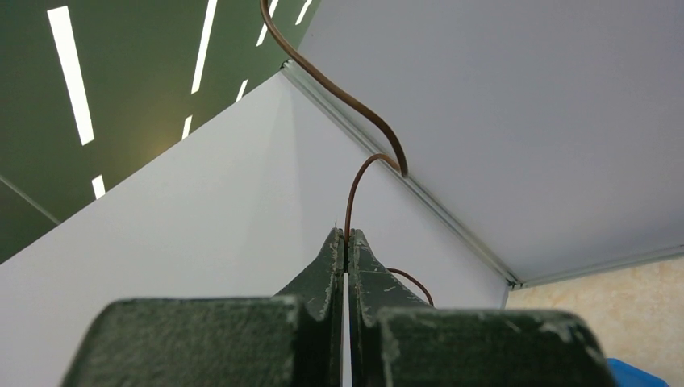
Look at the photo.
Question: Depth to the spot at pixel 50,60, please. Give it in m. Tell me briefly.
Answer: Somewhere near 1.786 m.

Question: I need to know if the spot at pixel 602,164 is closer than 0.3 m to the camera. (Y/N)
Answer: N

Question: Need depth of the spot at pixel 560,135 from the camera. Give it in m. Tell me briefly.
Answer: 0.742 m.

